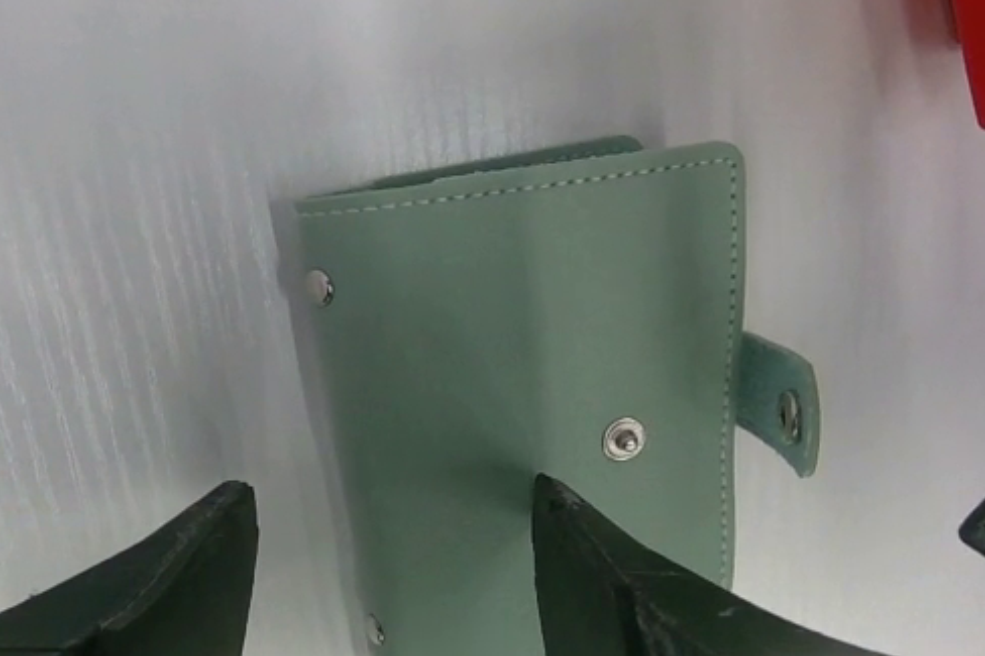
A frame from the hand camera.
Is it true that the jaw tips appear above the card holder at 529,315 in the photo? no
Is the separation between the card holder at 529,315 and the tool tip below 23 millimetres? no
